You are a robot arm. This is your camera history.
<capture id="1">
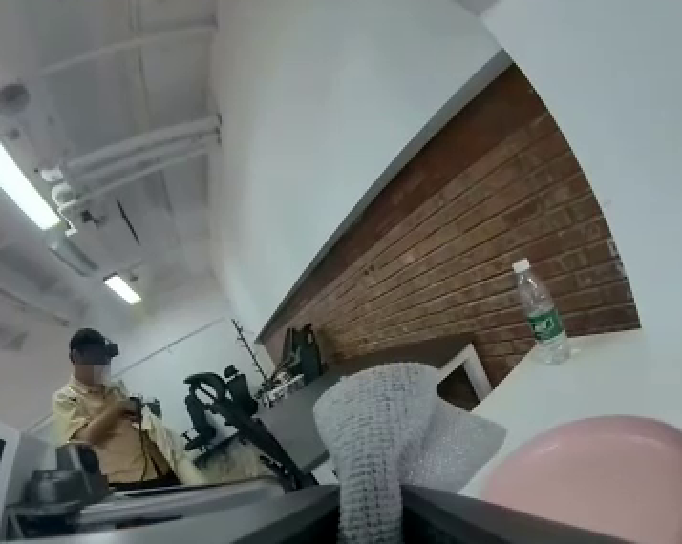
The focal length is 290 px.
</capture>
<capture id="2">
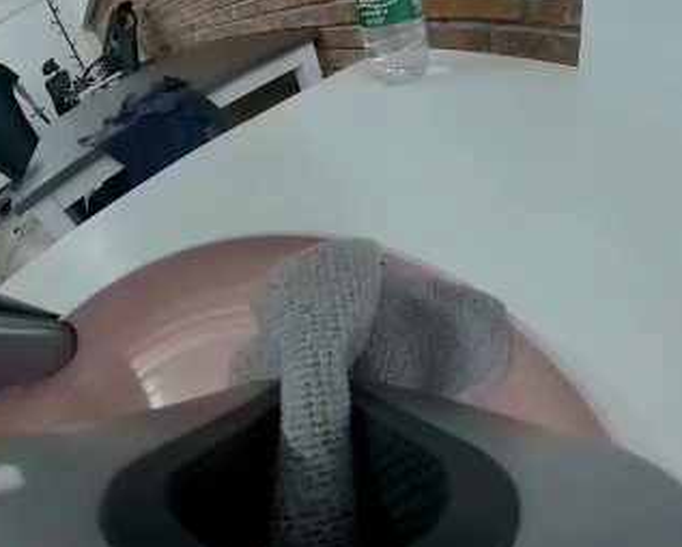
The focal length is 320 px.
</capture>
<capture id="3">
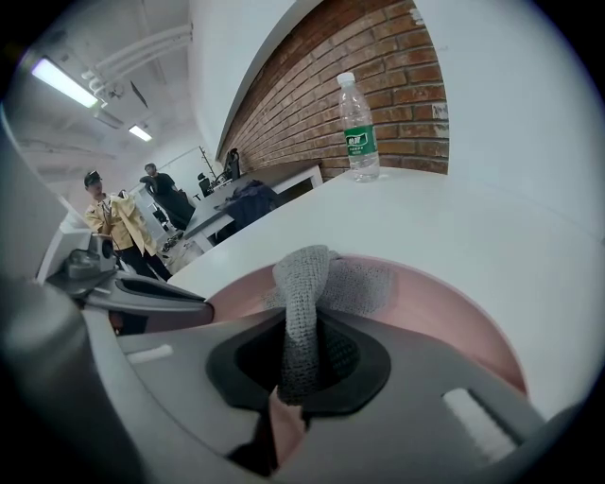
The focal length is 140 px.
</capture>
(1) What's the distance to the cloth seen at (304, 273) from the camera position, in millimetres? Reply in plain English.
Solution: Somewhere near 93 mm.
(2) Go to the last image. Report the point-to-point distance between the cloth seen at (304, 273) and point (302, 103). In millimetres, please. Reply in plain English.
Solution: Looks like 894 mm.
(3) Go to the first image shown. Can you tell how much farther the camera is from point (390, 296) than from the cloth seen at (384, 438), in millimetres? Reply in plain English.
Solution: Looks like 1360 mm.
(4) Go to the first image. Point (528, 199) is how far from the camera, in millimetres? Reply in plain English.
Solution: 731 mm from the camera.
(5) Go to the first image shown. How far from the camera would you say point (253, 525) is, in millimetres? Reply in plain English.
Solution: I'd say 57 mm.
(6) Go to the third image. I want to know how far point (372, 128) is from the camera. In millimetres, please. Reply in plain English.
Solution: I'd estimate 226 mm.
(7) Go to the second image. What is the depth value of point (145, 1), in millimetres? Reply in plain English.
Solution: The depth is 1259 mm.
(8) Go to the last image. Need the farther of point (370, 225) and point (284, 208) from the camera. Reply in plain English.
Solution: Point (284, 208) is the more distant one.
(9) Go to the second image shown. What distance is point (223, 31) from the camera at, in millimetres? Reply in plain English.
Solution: Approximately 977 mm.
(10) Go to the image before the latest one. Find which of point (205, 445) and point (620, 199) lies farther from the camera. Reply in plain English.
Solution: Point (620, 199), it's more distant.
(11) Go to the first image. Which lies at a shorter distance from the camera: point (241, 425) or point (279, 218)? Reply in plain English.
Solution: I'd say point (241, 425).
